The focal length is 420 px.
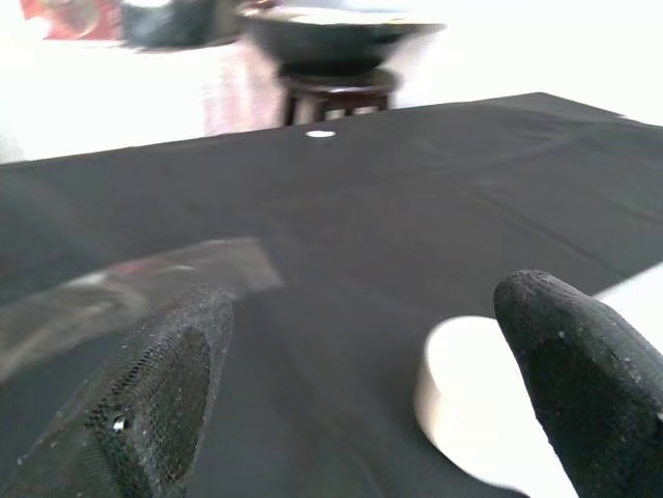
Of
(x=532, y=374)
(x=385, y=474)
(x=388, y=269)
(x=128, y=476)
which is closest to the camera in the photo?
(x=128, y=476)

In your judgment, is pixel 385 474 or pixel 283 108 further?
pixel 283 108

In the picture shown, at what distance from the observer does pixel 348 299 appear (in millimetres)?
226

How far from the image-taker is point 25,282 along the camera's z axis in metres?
0.222

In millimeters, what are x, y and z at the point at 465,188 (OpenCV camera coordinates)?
(110, -48, 349)

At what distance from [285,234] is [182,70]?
0.744 metres

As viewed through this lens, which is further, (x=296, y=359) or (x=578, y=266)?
(x=578, y=266)

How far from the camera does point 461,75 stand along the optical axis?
0.818 meters

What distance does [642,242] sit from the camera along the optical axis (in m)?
0.294

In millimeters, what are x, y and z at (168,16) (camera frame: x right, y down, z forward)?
(-318, -449, 817)

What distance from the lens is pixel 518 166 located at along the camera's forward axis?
394 millimetres

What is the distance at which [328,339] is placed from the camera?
20.3 centimetres

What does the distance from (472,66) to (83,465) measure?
2.895 feet

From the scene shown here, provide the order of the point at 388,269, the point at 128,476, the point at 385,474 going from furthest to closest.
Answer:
1. the point at 388,269
2. the point at 385,474
3. the point at 128,476

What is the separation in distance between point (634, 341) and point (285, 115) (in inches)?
35.08

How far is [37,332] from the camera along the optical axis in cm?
19.4

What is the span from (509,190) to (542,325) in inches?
11.63

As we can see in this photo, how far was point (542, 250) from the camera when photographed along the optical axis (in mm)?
279

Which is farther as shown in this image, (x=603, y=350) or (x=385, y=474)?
(x=385, y=474)

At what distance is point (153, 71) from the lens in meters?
0.841

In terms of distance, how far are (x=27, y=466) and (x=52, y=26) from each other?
3.106 feet

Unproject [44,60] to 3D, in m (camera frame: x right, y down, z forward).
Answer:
(-0.514, -0.333, 0.752)

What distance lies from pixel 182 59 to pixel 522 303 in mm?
925
